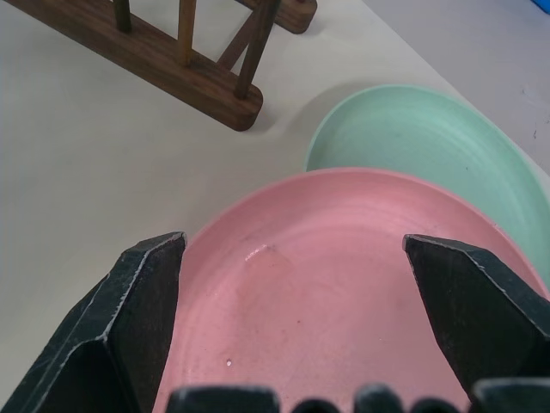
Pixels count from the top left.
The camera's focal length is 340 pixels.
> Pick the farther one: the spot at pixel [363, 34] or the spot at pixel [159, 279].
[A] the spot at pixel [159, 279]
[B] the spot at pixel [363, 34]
B
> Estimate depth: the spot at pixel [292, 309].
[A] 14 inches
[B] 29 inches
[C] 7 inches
C
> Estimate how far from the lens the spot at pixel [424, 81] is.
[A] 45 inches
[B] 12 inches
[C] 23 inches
B
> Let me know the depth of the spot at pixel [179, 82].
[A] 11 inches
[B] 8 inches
B
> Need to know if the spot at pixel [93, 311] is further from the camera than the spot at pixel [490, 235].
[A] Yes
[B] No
B
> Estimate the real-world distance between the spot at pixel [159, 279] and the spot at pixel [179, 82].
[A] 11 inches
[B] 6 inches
B
